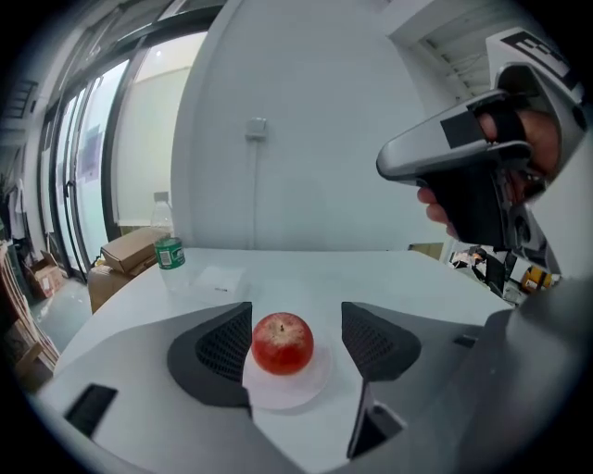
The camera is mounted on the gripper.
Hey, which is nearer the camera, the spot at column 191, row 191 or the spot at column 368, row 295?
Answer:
That would be the spot at column 368, row 295.
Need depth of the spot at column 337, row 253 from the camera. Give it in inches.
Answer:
About 23 inches from the camera.
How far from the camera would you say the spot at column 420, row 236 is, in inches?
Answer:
Roughly 33 inches from the viewpoint.
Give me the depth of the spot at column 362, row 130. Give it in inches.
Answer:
It's about 23 inches away.
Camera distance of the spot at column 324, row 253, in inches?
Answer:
Depth: 23 inches.
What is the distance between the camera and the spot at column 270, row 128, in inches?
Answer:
Close to 20 inches.
